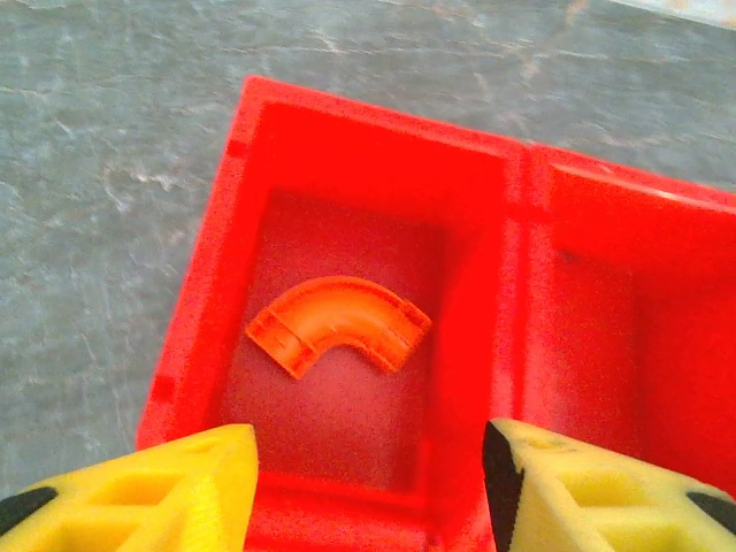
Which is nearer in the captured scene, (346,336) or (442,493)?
(442,493)

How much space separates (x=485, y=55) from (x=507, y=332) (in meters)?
0.226

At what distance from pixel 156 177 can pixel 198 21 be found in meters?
0.111

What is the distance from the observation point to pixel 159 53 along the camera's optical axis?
267 millimetres

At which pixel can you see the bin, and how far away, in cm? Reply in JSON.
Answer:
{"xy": [199, 308], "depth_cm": 15.0}

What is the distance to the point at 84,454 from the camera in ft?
0.655

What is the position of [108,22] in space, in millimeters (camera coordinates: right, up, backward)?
(-152, 152, -268)

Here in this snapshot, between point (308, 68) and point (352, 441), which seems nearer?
point (352, 441)

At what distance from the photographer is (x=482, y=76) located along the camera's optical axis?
0.989 ft

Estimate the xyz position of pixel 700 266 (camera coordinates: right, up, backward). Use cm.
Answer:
(16.8, 0.5, -22.2)

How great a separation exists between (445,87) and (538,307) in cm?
18.4

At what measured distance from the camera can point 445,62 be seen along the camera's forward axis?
0.300m

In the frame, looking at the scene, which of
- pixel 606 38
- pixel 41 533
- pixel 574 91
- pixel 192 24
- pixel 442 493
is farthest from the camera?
pixel 606 38

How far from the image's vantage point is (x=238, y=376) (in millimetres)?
217

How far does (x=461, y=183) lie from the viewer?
207 mm

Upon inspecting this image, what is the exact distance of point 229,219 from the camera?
16.1 centimetres

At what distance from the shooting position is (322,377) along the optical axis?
0.223 metres

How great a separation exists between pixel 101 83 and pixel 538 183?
24.3 cm
